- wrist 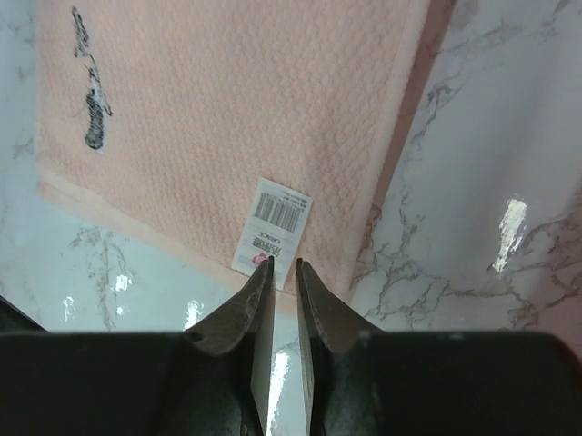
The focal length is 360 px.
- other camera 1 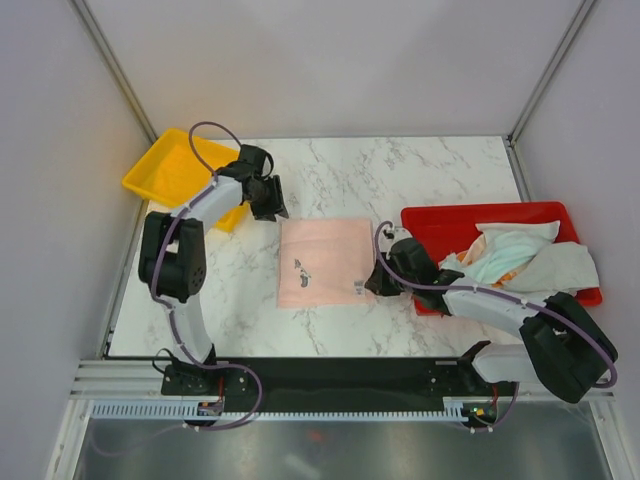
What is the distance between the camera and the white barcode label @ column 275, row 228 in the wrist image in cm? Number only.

18.5

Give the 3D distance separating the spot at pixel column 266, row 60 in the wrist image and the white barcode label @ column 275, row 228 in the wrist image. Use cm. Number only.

8.3

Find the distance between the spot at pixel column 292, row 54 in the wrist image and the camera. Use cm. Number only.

16.6

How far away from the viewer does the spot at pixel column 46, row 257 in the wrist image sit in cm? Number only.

28.9

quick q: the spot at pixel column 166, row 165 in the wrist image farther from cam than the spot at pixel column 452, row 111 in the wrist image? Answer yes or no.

yes

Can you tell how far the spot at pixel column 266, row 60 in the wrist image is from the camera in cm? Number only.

17.2

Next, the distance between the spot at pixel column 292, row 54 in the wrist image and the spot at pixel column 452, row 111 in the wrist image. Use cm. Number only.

7.6

